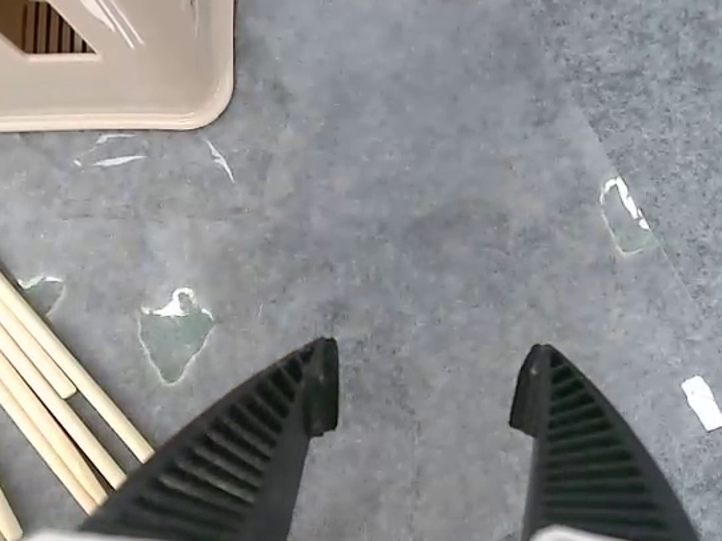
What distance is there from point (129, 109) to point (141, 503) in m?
0.180

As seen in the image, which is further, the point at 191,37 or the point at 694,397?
the point at 694,397

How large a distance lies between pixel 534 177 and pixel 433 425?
10.6 cm

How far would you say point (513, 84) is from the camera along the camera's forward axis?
0.242m

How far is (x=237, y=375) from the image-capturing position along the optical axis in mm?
231

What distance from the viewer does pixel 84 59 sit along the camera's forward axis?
18.5 centimetres

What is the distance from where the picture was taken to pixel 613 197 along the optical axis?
23.8cm

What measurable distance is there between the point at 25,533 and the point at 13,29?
0.174 meters

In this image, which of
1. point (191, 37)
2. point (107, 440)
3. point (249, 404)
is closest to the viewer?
point (249, 404)

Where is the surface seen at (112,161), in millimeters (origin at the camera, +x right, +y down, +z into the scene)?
(-97, -42, 239)

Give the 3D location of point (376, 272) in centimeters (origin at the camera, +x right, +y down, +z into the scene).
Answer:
(0.6, 0.1, 23.4)

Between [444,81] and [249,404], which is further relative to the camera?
[444,81]

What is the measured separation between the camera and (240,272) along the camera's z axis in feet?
0.769

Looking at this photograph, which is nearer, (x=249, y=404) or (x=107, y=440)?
(x=249, y=404)

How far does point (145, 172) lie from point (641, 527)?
21.2 centimetres

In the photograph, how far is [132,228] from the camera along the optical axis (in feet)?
0.775

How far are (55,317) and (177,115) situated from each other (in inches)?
3.53

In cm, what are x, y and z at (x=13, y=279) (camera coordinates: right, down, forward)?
(-13.1, 0.3, 23.4)

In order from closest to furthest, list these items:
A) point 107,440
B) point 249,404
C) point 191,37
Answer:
point 249,404
point 191,37
point 107,440

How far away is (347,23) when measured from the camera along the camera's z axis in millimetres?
245

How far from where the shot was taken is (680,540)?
78mm

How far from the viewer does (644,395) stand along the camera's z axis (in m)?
0.230
